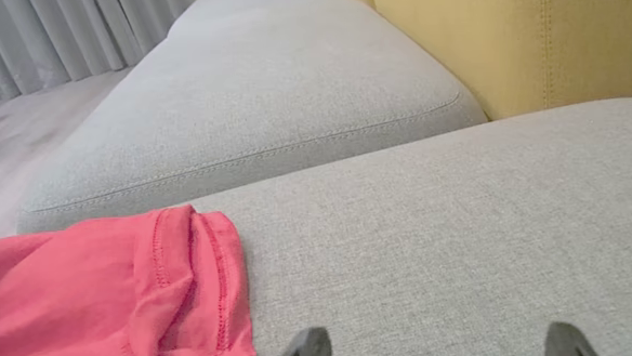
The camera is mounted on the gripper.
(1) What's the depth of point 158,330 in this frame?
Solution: I'd say 23.1 centimetres.
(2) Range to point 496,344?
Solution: That's 19.3 centimetres.
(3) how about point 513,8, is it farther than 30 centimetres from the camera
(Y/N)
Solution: Y
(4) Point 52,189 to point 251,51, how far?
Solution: About 40.2 centimetres apart.
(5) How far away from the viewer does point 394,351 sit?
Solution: Somewhere near 20.5 centimetres.
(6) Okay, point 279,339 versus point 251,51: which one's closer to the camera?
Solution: Point 279,339, I think.
